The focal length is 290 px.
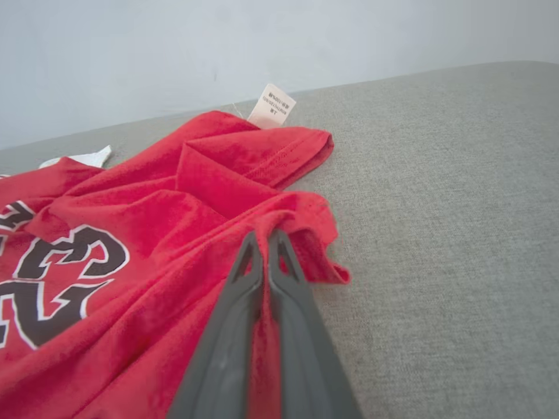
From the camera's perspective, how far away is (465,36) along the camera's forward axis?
46.0 cm

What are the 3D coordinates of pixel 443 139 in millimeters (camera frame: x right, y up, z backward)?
(129, 54, -225)

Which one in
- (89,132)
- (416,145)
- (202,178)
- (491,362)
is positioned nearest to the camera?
(491,362)

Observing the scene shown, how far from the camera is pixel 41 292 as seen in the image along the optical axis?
151mm

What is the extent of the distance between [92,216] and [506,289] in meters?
0.23

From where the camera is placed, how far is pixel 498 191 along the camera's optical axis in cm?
17.7

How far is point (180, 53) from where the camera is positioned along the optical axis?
1.598ft

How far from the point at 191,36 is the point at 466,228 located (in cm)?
49.1

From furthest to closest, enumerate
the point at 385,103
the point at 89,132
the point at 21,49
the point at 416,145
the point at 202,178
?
1. the point at 21,49
2. the point at 89,132
3. the point at 385,103
4. the point at 416,145
5. the point at 202,178

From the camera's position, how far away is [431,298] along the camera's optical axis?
135 mm

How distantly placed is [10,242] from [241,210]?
162mm

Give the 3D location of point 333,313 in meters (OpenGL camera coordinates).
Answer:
(0.027, -0.052, -0.137)

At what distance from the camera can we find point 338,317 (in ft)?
0.45

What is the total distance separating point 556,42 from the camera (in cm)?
45.2

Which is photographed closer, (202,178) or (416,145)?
(202,178)

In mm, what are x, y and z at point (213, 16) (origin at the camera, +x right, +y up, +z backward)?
(-101, 299, -454)

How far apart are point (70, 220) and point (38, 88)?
521mm

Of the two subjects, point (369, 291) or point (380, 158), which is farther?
point (380, 158)

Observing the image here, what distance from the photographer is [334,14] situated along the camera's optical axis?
45.0 cm

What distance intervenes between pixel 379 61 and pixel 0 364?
572 millimetres

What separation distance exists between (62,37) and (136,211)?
0.50 metres

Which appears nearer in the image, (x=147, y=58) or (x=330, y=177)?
(x=330, y=177)

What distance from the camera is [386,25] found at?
1.499ft
